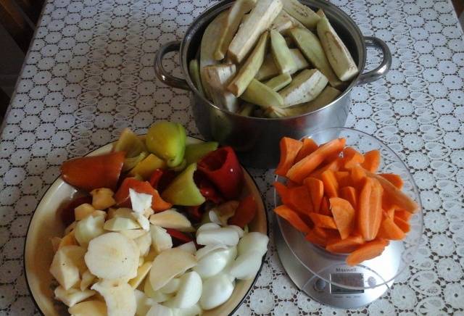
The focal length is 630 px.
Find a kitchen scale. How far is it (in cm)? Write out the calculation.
Location: (333, 267)
Edges: (324, 303), (386, 146)
Size in the image = √((386 - 324)² + (303 - 146)²) = 169 px
True size ≈ 21.2 cm
Distance from the camera = focal length · true size / size in the image = 630 · 21.2 / 169 = 79.0 cm
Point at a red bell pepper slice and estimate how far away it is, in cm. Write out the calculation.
Location: (93, 171)
Edges: (61, 175), (122, 167)
Size in the image = √((122 - 61)² + (175 - 167)²) = 62 px
True size ≈ 8.1 cm
Distance from the camera = focal length · true size / size in the image = 630 · 8.1 / 62 = 82.3 cm
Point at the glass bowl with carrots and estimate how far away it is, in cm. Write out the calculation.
Location: (348, 204)
Edges: (287, 138), (403, 269)
Size in the image = √((403 - 287)² + (269 - 138)²) = 175 px
True size ≈ 21.4 cm
Distance from the camera = focal length · true size / size in the image = 630 · 21.4 / 175 = 77.0 cm
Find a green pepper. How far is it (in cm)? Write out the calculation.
Location: (167, 142)
Edges: (156, 122), (180, 164)
Size in the image = √((180 - 156)² + (164 - 122)²) = 48 px
True size ≈ 6.3 cm
Distance from the camera = focal length · true size / size in the image = 630 · 6.3 / 48 = 82.7 cm
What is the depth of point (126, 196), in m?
0.796
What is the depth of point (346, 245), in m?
0.738
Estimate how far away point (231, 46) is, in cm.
84.0
